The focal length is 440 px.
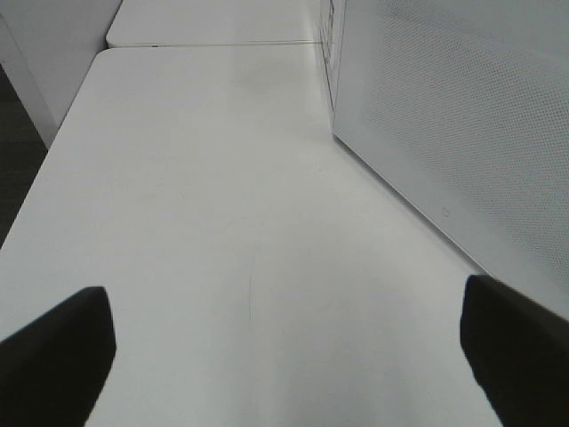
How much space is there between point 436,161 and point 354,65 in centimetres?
13.1

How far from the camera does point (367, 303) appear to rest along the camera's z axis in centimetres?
38.8

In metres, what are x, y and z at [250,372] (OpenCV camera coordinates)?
(-0.026, 0.140, 0.348)

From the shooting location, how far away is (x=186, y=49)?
691 millimetres

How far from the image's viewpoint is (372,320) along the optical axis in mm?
378

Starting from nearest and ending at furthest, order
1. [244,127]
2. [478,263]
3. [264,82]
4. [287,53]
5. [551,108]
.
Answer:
1. [551,108]
2. [478,263]
3. [244,127]
4. [264,82]
5. [287,53]

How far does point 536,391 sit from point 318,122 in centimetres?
49.4

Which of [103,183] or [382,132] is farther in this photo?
[103,183]

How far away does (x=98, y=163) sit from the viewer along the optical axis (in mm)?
517

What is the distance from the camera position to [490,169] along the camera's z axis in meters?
0.35

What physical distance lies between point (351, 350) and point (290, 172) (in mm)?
215

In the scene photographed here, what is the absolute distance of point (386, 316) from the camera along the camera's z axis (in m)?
0.38

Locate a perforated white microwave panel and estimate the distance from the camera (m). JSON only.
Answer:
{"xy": [444, 115], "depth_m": 0.365}

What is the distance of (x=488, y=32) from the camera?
301 millimetres

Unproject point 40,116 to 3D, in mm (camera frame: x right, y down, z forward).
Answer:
(-298, -96, 544)

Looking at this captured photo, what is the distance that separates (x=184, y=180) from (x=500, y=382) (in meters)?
0.43

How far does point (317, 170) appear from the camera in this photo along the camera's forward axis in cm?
50.5

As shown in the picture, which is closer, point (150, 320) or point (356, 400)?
point (356, 400)
